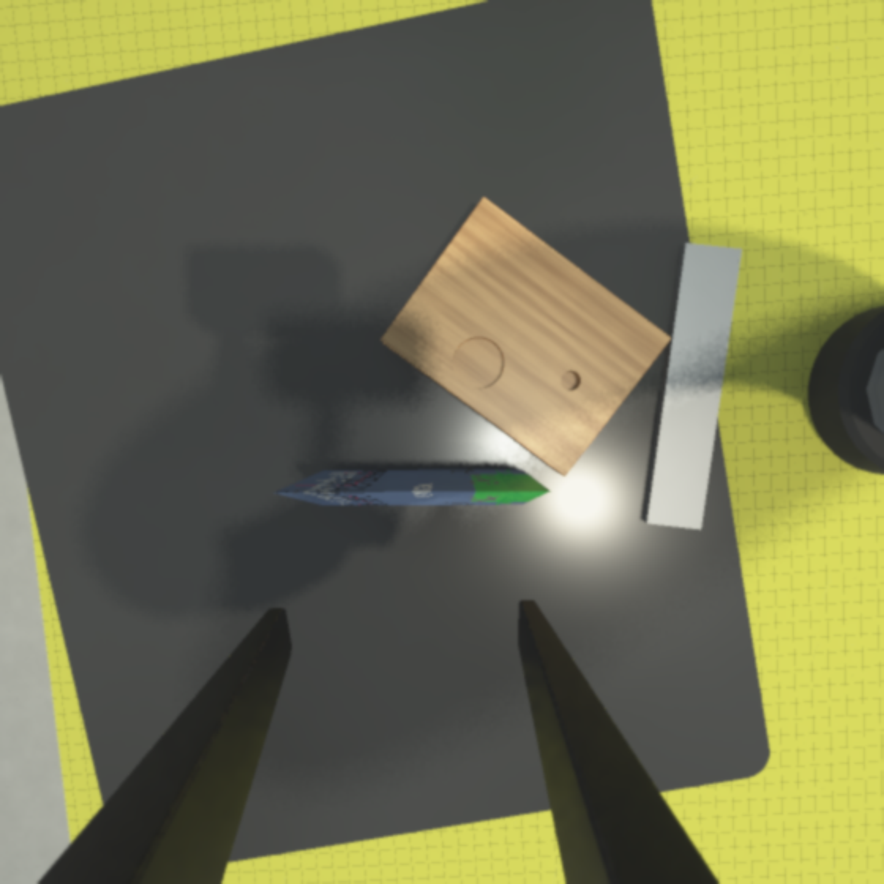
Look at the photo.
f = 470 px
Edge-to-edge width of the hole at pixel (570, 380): 0.4 inches
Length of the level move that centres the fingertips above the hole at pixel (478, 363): 3.3 inches
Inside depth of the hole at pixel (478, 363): 0.2 inches
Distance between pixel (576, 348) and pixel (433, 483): 3.9 inches
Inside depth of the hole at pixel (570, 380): 0.3 inches
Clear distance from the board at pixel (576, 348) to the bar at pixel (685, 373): 0.2 inches
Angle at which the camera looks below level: 87°
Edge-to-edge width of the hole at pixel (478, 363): 1.0 inches
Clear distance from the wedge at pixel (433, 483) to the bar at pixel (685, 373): 2.5 inches
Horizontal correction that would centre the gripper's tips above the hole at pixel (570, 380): 4.0 inches
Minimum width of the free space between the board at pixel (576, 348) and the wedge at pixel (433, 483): 0.4 inches
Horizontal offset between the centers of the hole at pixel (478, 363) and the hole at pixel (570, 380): 1.8 inches
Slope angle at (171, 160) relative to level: 0°
